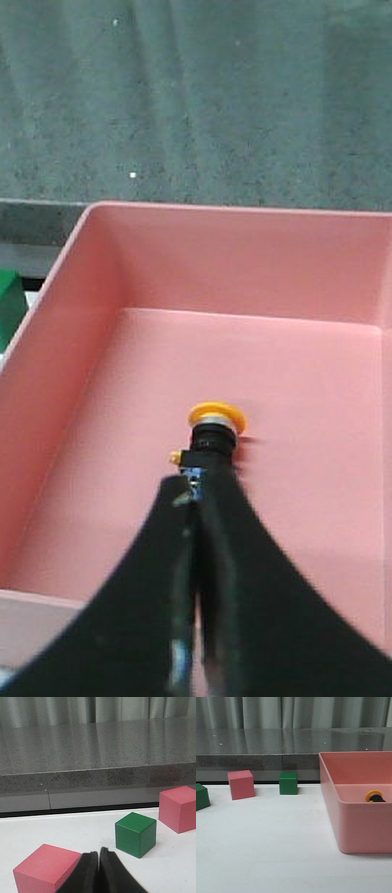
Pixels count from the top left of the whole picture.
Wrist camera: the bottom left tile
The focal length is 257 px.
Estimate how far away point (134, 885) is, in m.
0.09
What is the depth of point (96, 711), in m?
1.04
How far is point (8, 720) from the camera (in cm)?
106.0
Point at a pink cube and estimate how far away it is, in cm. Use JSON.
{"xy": [46, 873], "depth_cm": 29.4}
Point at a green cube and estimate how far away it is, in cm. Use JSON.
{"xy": [135, 834], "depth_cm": 38.1}
